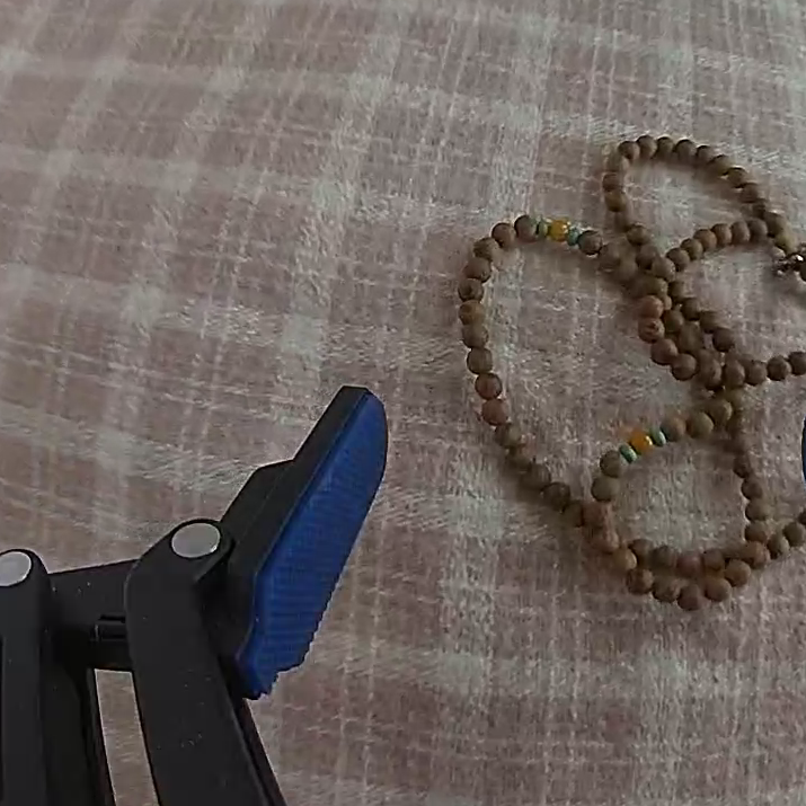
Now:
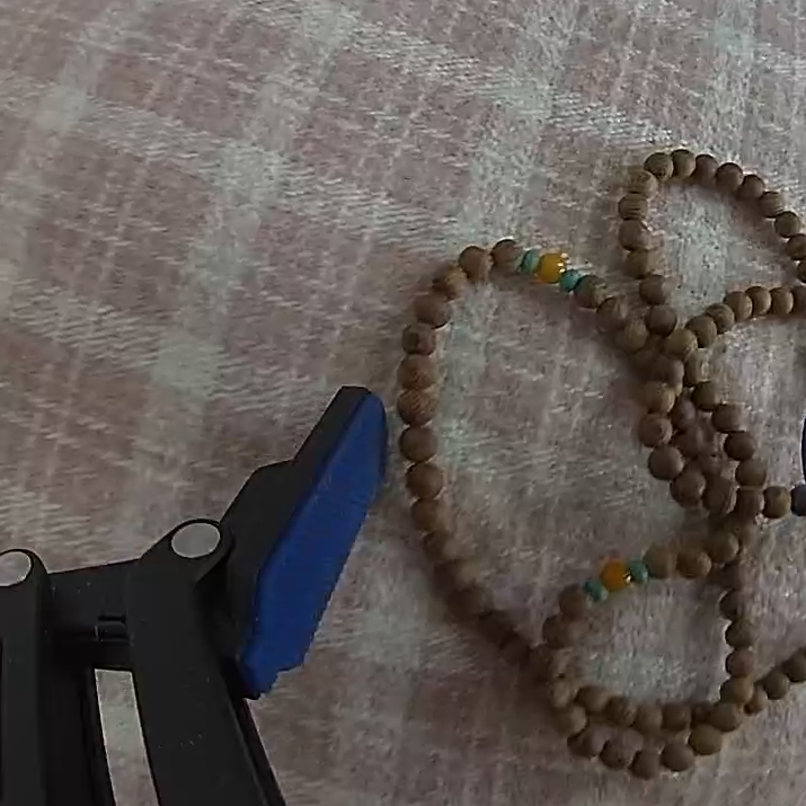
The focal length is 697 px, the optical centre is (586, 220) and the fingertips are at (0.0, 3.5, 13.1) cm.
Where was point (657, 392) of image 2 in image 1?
[648, 302]
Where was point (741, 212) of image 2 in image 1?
[700, 175]
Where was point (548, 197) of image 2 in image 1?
[550, 186]
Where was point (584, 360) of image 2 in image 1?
[594, 293]
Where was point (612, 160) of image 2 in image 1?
[594, 153]
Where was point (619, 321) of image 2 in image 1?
[614, 260]
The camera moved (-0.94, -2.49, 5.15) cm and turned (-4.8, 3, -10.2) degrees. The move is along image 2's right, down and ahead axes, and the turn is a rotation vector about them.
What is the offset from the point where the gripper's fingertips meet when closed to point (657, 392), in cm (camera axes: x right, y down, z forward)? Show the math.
Same point in image 1: (648, 302)
Lens distortion: small
With the camera's turn undone = (648, 302) rotated by (4.8, -3, 10.2) degrees = (601, 250)
Shift in y = 250 - 392 = -142 px
Pixels from centre = 250 - 220 = 30 px
Depth = (focal length * move down - pixels from centre * move ahead) / shift = (697 * (-2.49) - 30 * 5.15) / (-142) = (-1735.53 - 154.5) / (-142) = -1890.03 / (-142) = 13.3 cm
Right of the camera = (x - centre x) * depth / focal length = (657 - 586) * 13.3 / 697 = 1.4 cm
Down from the camera = (y - centre y) * depth / focal length = (392 - 220) * 13.3 / 697 = 3.3 cm
Offset = (right, down, depth) - fingertips = (1.4, 3.3, 13.3) - (0.0, 3.5, 13.1) = (1.4, -0.2, 0.2) cm
Between the fingers? yes
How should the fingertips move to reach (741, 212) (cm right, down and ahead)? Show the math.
Same point in image 1: (700, 175)
Lens distortion: small
With the camera's turn undone = (700, 175) rotated by (4.8, -3, 10.2) degrees = (675, 135)
Shift in y = 135 - 212 = -77 px
Pixels from centre = 135 - 220 = -85 px
Depth = (focal length * move down - pixels from centre * move ahead) / shift = (697 * (-2.49) - (-85) * 5.15) / (-77) = (-1735.53 - (-437.75)) / (-77) = -1297.78 / (-77) = 16.9 cm
Right of the camera = (x - centre x) * depth / focal length = (741 - 586) * 16.9 / 697 = 3.8 cm
Down from the camera = (y - centre y) * depth / focal length = (212 - 220) * 16.9 / 697 = -0.2 cm
Offset = (right, down, depth) - fingertips = (3.8, -0.2, 16.9) - (0.0, 3.5, 13.1) = (3.8, -3.7, 3.8) cm
Between the fingers? no
